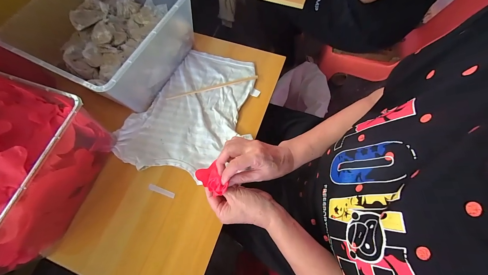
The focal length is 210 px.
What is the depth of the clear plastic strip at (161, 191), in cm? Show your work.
Opposite edges: (148, 185), (174, 196)
True size ≈ 5.7 cm
Size in pixels = √((174 − 148)² + (196 − 185)²) = 28 px
Distance = focal length × true size / size in pixels = 210 × 5.7 / 28 = 42.8 cm
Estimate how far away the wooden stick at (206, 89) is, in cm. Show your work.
Opposite edges: (166, 98), (258, 76)
True size ≈ 22.7 cm
Size in pixels = √((258 − 166)² + (98 − 76)²) = 95 px
Distance = focal length × true size / size in pixels = 210 × 22.7 / 95 = 50.2 cm
